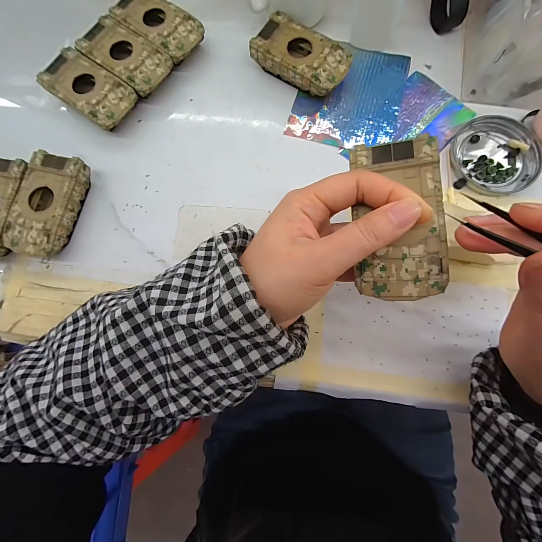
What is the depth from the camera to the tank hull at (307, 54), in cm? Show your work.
Edges: (257, 34), (343, 79)
Real size parallel to the image plane ≈ 10.0 cm
Size in pixels = sqrt((343 - 257)^2 + (79 - 34)^2) = 97 px
Focal length ≈ 260 px
Depth = focal length * real size / size in pixels = 260 * 10.0 / 97 = 26.8 cm
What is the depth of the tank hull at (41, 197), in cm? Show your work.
Edges: (65, 156), (26, 255)
Real size parallel to the image plane ≈ 10.1 cm
Size in pixels = sqrt((65 - 26)^2 + (255 - 156)^2) = 106 px
Depth = focal length * real size / size in pixels = 260 * 10.1 / 106 = 24.8 cm
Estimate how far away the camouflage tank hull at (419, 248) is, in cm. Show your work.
Edges: (396, 141), (402, 301)
Real size parallel to the image plane ≈ 9.9 cm
Size in pixels = sqrt((402 - 396)^2 + (301 - 141)^2) = 160 px
Depth = focal length * real size / size in pixels = 260 * 9.9 / 160 = 16.1 cm
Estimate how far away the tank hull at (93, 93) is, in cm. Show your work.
Edges: (50, 63), (126, 115)
Real size parallel to the image plane ≈ 9.5 cm
Size in pixels = sqrt((126 - 50)^2 + (115 - 63)^2) = 92 px
Depth = focal length * real size / size in pixels = 260 * 9.5 / 92 = 26.8 cm
